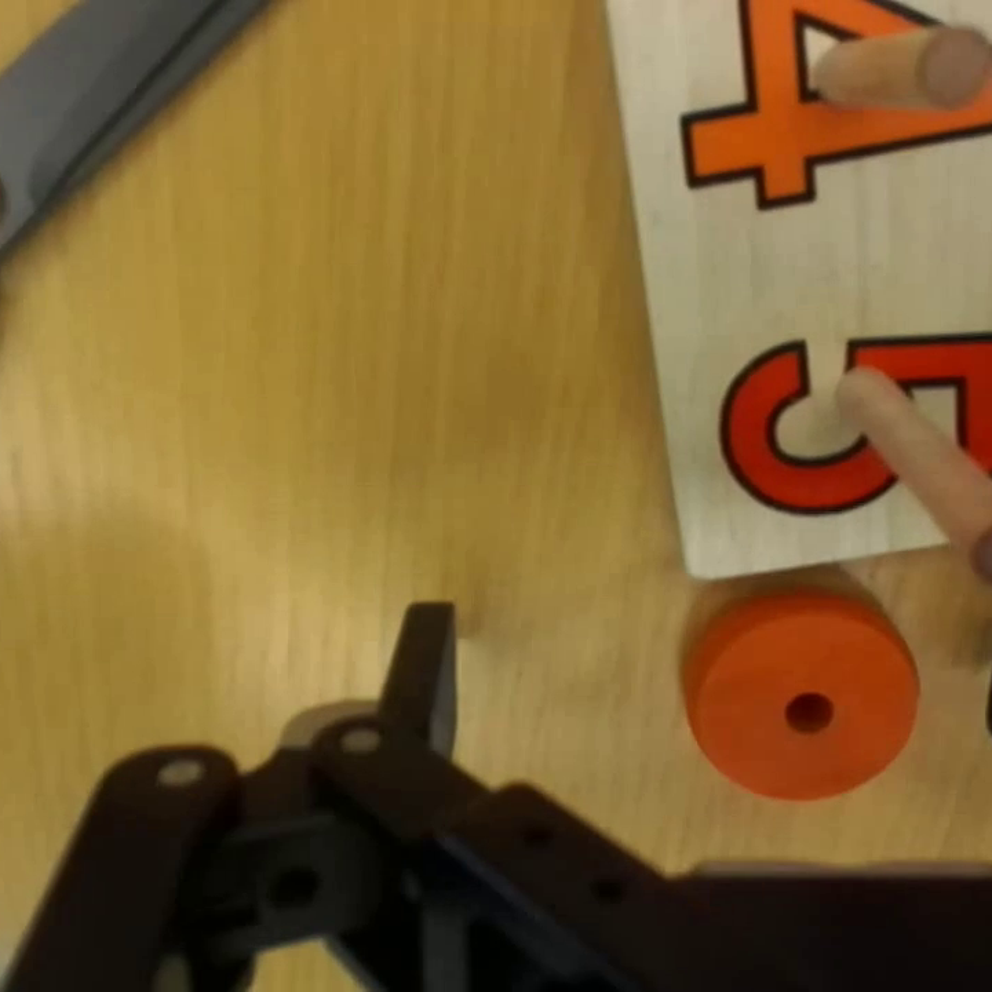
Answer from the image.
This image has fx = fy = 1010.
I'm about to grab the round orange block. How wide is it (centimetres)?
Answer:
approximately 3.6 cm
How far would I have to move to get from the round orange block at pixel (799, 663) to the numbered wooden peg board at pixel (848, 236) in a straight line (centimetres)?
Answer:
approximately 6.4 cm
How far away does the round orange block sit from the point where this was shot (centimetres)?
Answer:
approximately 15.6 cm
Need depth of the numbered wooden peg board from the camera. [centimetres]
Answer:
approximately 13.1 cm
